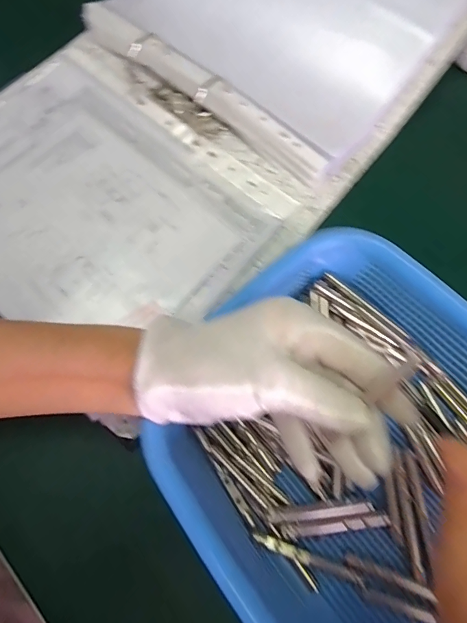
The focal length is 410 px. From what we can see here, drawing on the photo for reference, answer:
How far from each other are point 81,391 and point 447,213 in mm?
490

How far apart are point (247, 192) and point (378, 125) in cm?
14.7

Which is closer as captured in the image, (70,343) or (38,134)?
(70,343)

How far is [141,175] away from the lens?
35.8cm

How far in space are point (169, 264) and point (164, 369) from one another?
15.3 centimetres

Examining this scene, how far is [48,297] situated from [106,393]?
14.5 centimetres

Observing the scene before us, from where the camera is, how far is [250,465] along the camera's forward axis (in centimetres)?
30.3

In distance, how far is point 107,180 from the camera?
355 millimetres

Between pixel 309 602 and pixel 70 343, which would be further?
pixel 309 602

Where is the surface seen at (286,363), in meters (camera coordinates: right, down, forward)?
(0.024, 0.020, 0.206)

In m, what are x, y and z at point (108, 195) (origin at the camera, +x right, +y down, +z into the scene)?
(-0.117, -0.112, 0.352)

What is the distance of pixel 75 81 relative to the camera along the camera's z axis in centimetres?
37.8

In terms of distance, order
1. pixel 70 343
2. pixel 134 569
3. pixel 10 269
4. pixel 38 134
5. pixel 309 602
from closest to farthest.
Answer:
pixel 70 343
pixel 309 602
pixel 10 269
pixel 38 134
pixel 134 569

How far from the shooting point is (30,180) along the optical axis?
0.35 meters

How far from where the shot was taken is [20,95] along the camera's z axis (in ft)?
1.22

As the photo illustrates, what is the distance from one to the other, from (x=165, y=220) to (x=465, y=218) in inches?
15.34

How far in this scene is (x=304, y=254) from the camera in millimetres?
280

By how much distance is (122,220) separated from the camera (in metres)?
0.35

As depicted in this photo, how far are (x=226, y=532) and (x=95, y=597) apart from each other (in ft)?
1.05

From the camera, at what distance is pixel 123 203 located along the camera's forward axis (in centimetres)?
35.2

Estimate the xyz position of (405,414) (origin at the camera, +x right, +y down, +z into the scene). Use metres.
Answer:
(0.080, 0.044, 0.212)

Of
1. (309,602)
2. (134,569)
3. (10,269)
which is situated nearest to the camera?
(309,602)

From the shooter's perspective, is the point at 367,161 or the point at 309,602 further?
the point at 367,161
